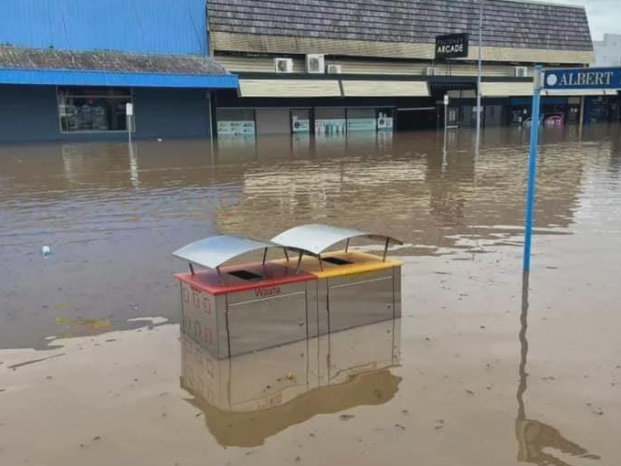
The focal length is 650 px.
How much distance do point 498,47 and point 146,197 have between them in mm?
37341

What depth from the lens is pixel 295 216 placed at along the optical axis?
40.4ft

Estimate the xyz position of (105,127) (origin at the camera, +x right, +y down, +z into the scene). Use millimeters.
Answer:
(-10439, -5380, 34046)

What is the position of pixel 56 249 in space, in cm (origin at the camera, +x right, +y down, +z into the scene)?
(-371, 25, 977)

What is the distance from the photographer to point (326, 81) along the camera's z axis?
36701 mm

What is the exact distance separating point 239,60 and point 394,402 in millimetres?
33655

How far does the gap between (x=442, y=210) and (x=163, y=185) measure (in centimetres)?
755

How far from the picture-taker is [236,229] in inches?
440

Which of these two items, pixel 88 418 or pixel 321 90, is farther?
pixel 321 90

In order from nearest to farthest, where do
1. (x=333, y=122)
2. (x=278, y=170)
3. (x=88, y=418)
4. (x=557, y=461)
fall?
(x=557, y=461) < (x=88, y=418) < (x=278, y=170) < (x=333, y=122)

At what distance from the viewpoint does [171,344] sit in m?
5.95

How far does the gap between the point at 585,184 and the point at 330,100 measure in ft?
81.5

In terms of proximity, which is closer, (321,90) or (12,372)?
(12,372)

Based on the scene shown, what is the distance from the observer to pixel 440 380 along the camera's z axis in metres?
5.10

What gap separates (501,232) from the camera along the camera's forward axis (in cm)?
1063

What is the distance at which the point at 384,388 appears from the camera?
502 centimetres

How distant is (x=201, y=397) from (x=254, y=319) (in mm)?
882

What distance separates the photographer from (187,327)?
5954mm

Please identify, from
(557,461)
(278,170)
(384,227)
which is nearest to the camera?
(557,461)

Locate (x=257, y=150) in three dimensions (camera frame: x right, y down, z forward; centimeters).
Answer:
(-229, -357, 2841)

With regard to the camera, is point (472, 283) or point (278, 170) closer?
point (472, 283)

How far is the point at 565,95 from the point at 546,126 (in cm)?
298

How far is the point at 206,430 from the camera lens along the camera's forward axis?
446 centimetres
